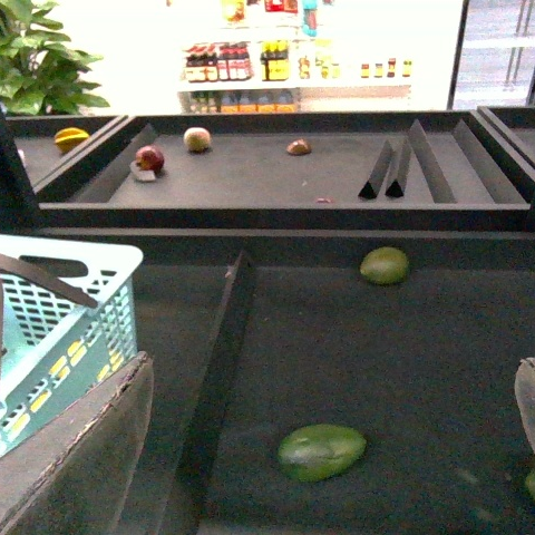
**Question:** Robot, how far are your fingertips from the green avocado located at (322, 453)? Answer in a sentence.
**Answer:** From the end effector fingertips to the green avocado located at (322, 453) it is 43.5 cm.

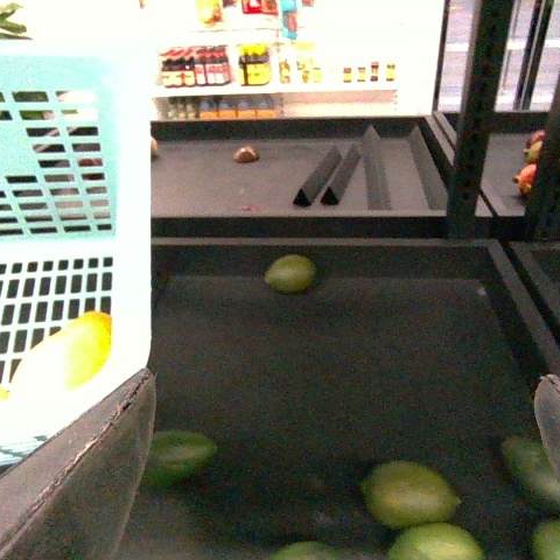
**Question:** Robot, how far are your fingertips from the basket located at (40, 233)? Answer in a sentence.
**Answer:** From the end effector fingertips to the basket located at (40, 233) it is 43.1 cm.

